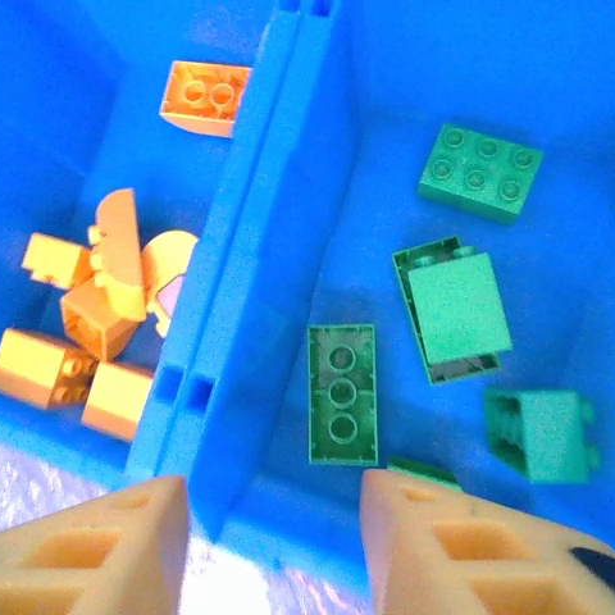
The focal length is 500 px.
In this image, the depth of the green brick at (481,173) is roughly 232 millimeters.
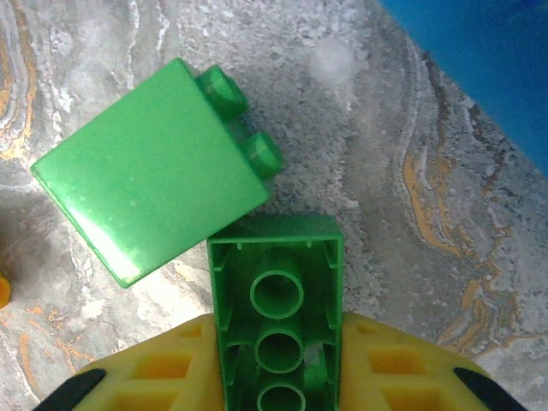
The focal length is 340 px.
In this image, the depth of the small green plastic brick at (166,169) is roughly 65 millimeters.
